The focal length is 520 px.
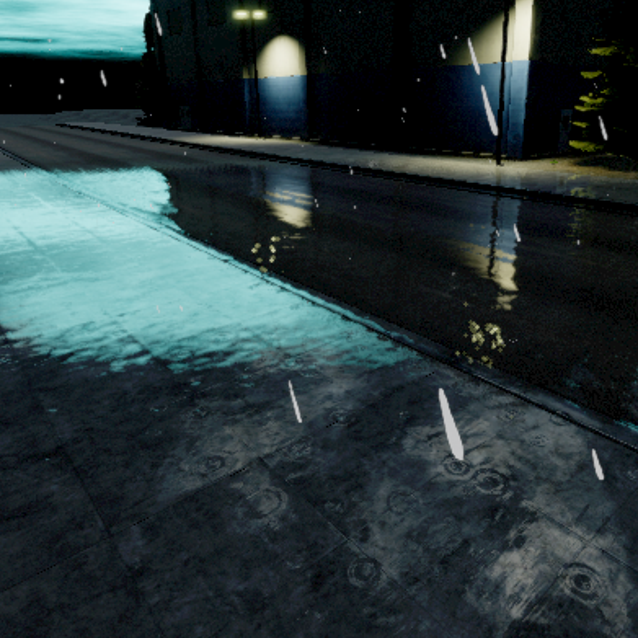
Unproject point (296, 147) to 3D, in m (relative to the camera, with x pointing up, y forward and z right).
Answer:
(11.71, 34.53, -1.47)

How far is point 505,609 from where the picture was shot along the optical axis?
340 centimetres

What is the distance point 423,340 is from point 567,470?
8.86 ft

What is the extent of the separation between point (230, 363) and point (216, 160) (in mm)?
25935

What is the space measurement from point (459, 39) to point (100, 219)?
77.3 feet

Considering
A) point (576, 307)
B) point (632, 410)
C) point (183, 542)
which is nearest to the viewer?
point (183, 542)

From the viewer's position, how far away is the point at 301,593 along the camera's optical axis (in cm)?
367

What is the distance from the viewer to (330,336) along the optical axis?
23.4ft

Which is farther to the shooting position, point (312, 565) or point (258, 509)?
point (258, 509)

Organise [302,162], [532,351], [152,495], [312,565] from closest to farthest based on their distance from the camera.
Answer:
1. [312,565]
2. [152,495]
3. [532,351]
4. [302,162]

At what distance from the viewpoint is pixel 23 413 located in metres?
5.90

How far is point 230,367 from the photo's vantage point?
652cm

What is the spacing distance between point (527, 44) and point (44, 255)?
24238 millimetres

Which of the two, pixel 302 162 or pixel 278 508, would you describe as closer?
pixel 278 508

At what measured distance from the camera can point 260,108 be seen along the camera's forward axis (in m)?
47.0

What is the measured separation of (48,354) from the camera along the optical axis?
7134mm

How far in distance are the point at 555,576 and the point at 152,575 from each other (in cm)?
269

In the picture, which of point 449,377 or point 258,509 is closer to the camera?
point 258,509

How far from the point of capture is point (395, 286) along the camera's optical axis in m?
9.59

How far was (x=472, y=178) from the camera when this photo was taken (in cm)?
1997

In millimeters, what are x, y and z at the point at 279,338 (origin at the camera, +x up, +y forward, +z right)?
(-213, 7180, -483)

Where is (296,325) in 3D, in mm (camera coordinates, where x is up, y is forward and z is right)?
(-45, 7544, -284)

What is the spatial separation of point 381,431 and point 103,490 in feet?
7.83
